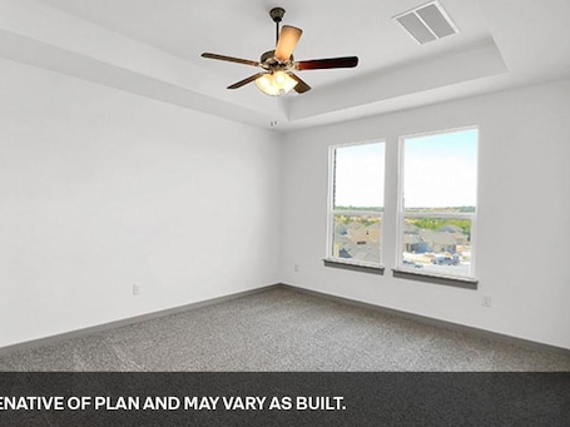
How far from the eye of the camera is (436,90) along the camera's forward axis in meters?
3.77

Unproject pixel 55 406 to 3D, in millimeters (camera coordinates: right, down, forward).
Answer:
(-1472, 1238, 2156)

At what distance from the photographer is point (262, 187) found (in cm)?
543

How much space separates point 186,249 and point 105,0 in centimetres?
273

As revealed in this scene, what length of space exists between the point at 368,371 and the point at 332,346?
1.73 feet

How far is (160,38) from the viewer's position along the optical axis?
122 inches

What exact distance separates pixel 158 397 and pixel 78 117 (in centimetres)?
263

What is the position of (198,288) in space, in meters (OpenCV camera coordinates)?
(-1.12, 0.96, 4.50)

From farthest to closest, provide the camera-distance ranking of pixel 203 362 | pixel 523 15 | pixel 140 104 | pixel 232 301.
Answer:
1. pixel 232 301
2. pixel 140 104
3. pixel 203 362
4. pixel 523 15

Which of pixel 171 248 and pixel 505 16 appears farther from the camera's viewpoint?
pixel 171 248

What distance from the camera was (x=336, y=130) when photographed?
5.10 metres

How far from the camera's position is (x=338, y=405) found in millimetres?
2435

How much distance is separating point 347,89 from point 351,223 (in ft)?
5.81

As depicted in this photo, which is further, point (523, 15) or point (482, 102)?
point (482, 102)

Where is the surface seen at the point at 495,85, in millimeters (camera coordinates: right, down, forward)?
(1974, -1218, 3669)

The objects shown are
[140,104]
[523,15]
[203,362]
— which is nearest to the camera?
[523,15]

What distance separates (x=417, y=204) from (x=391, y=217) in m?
0.33

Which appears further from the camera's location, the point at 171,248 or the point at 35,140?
the point at 171,248

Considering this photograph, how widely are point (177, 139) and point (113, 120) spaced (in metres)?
0.81

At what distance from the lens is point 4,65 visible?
278 cm

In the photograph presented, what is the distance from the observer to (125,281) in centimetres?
372

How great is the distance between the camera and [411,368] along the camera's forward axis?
307 centimetres

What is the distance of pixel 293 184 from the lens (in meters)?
5.62
